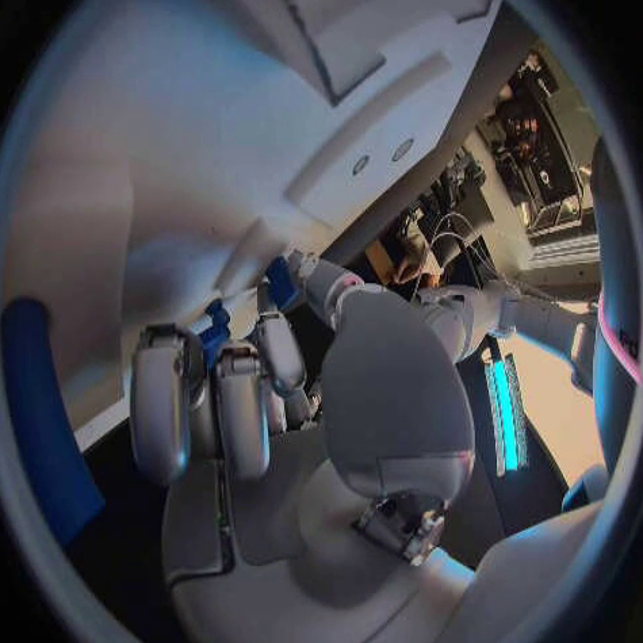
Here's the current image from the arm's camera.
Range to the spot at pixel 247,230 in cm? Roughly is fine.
9 centimetres
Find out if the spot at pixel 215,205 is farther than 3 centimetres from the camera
yes
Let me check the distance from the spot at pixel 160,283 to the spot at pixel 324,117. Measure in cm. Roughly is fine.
9 centimetres
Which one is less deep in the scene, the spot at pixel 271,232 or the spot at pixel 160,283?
the spot at pixel 160,283
